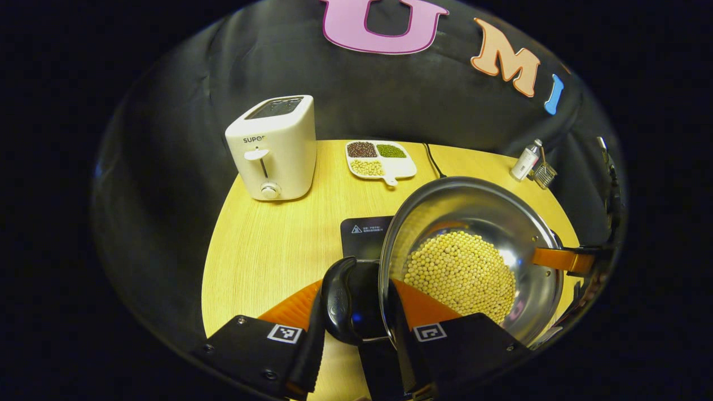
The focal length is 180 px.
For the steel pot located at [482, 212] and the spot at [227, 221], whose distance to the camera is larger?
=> spot at [227, 221]
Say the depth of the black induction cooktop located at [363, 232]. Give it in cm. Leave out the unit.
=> 22.9
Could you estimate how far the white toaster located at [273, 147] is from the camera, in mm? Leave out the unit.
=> 216
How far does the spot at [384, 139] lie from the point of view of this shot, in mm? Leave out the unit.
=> 498
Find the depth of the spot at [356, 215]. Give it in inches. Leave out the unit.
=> 11.7
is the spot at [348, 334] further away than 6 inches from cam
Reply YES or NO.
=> NO
